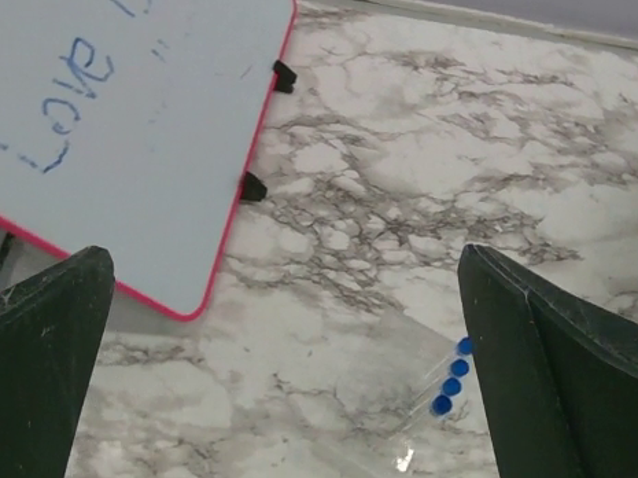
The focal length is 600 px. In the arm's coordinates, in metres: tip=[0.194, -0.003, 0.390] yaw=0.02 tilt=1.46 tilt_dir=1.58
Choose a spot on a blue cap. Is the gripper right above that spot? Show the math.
Blue cap: pixel (439, 405)
Going straight down, the gripper lands at: (249, 476)
Gap right in the image ≈ 0.134 m
Gap up in the image ≈ 0.037 m
Image right, in the arm's axes = (cos(yaw), sin(yaw)) = (cos(0.02), sin(0.02)) = (1.000, 0.020)
Image up, in the arm's axes = (-sin(yaw), cos(yaw)) = (-0.020, 1.000)
Move = gap right × image right + gap up × image up = 0.134 × (1.000, 0.020) + 0.037 × (-0.020, 1.000) = (0.133, 0.040) m
New position = tip + move = (0.194, -0.003) + (0.133, 0.040) = (0.327, 0.037) m
Distance to move = √(0.133² + 0.040²) = 0.139 m
Lined up (within 0.02 m)? 0.139 ≥ 0.02, so no
